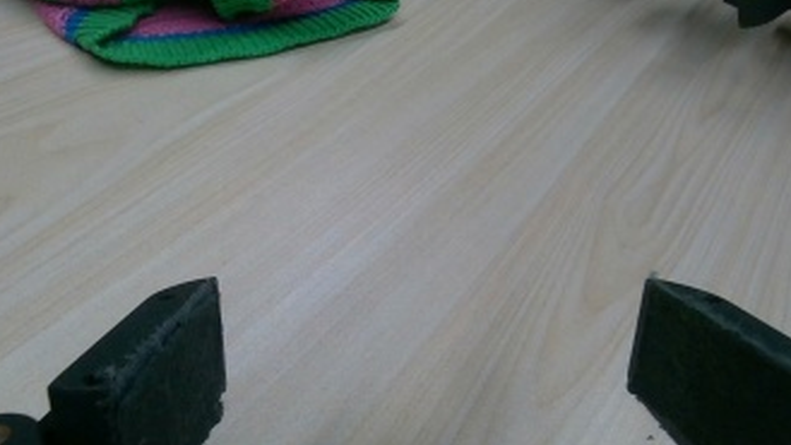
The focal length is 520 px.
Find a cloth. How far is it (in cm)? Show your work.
Location: (157, 27)
Edge pixels: (46, 26), (376, 26)
Size in the image = 376 − 46 = 330 px
Actual size ≈ 14.5 cm
Depth = focal length × actual size ÷ size in the image = 520 × 14.5 ÷ 330 = 22.8 cm
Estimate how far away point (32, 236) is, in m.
0.159
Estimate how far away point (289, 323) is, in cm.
15.7
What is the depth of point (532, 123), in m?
0.236
